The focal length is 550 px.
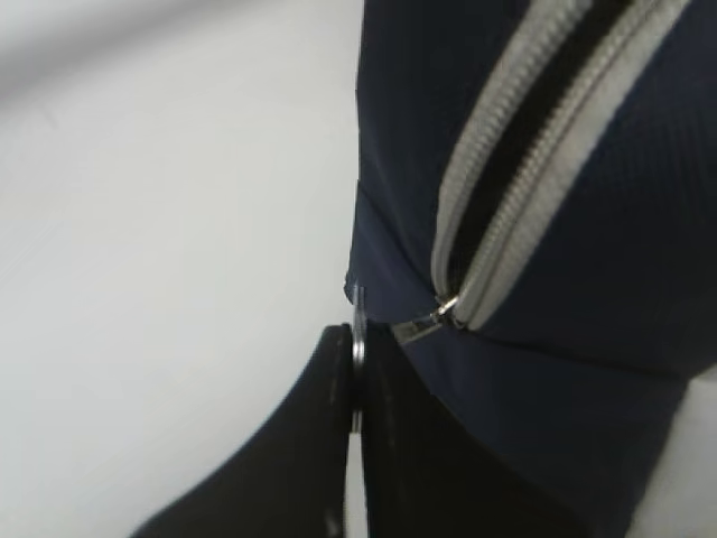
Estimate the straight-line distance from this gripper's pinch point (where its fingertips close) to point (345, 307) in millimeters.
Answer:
137

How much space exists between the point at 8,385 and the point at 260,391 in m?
0.115

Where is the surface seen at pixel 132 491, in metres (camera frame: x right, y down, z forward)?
(-0.088, 0.094, 0.214)

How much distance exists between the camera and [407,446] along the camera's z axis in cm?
7.4

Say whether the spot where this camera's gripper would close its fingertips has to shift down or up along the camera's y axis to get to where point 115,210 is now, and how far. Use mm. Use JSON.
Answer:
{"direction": "up", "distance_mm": 47}

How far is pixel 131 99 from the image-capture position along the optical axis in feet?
1.238

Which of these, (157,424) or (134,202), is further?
(134,202)

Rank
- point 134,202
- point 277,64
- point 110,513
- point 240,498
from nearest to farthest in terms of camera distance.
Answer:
1. point 240,498
2. point 110,513
3. point 134,202
4. point 277,64

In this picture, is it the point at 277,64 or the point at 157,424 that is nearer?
the point at 157,424

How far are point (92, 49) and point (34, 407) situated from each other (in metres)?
0.293

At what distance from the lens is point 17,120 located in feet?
1.216

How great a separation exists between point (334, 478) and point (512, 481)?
21mm

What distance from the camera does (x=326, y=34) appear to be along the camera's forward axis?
0.414 meters

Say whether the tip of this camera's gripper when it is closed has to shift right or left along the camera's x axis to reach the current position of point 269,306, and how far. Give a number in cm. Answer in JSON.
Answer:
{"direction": "left", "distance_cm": 4.3}

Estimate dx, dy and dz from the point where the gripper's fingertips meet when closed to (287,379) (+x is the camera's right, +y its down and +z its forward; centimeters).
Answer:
(-3.1, 3.1, 11.6)

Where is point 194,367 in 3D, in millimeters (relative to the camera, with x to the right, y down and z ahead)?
(-74, 53, 245)

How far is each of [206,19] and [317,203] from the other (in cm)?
23.4

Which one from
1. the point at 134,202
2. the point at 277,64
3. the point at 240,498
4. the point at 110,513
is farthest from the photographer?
the point at 277,64

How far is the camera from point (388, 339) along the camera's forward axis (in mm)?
110

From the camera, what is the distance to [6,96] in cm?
39.0

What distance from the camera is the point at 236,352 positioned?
0.248 meters

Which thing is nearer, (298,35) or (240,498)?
(240,498)

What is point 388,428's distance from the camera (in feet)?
0.259

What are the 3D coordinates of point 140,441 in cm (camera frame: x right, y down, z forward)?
(-9.0, 7.9, 22.6)

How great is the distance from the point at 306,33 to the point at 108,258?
0.230m

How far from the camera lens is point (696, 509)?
192mm
